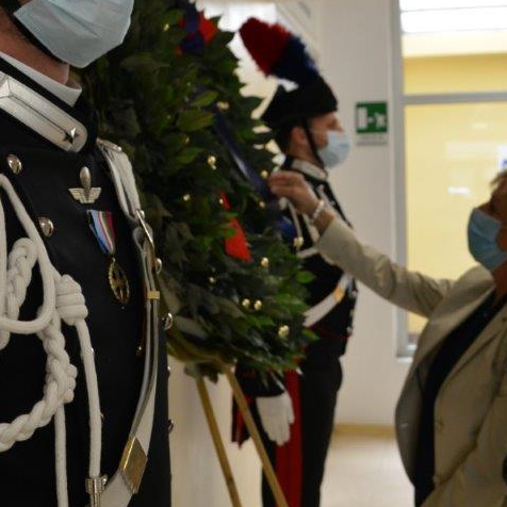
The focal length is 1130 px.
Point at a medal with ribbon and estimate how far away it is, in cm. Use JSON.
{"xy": [110, 251], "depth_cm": 109.0}
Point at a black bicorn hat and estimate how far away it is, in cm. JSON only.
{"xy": [287, 68], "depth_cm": 270.9}
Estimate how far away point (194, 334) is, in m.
1.559
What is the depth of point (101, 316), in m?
1.058
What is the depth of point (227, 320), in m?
1.537
